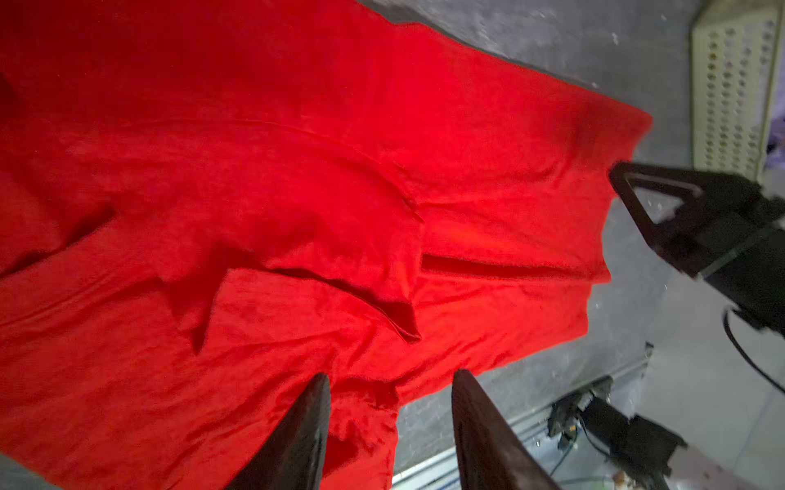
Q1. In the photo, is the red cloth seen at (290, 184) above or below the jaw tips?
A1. Above.

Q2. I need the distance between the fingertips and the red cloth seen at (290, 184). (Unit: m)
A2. 0.142m.

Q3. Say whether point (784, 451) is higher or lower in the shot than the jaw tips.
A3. Lower.

